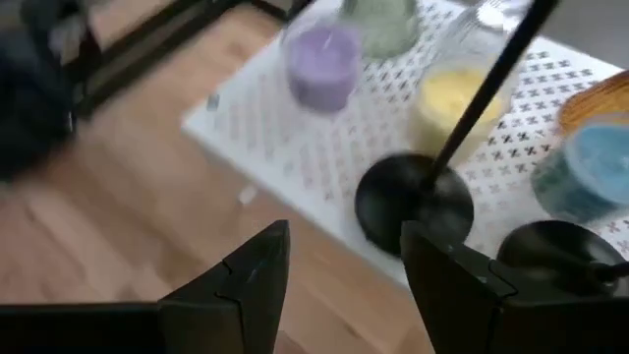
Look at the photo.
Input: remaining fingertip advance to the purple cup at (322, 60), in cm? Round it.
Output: About 12 cm.
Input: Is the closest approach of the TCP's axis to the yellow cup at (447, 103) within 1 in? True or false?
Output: False
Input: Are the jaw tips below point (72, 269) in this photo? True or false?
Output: False.
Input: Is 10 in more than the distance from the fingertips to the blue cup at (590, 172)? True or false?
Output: True
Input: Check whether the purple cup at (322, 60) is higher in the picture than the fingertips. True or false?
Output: True.
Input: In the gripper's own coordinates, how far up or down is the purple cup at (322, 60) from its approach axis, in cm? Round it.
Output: It's 5 cm up in the gripper's frame.
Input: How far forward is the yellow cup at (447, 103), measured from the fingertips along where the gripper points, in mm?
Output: Around 91 mm forward.
